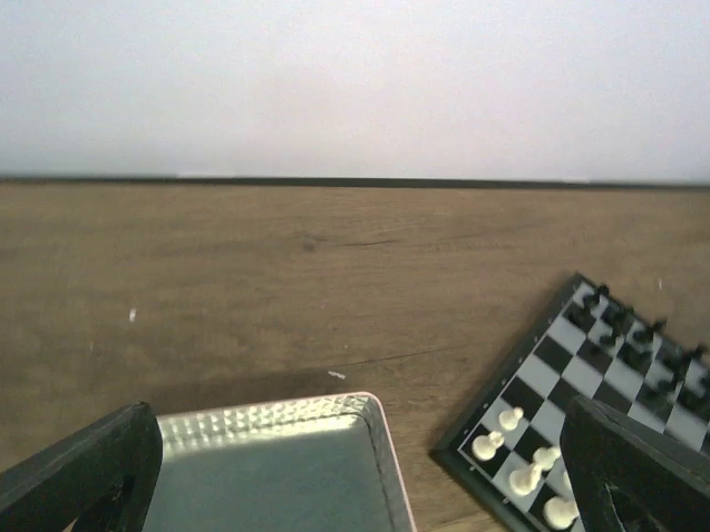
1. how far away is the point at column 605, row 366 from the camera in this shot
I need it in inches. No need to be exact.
Roughly 16in.
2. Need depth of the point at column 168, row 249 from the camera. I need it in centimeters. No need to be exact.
I'd estimate 43cm.
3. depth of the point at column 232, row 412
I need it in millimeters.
Roughly 303mm from the viewpoint.
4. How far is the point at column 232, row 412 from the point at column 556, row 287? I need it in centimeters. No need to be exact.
Roughly 38cm in a straight line.
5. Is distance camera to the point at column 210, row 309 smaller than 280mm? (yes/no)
no
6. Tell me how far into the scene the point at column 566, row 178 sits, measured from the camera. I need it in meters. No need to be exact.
It's 0.66m away.
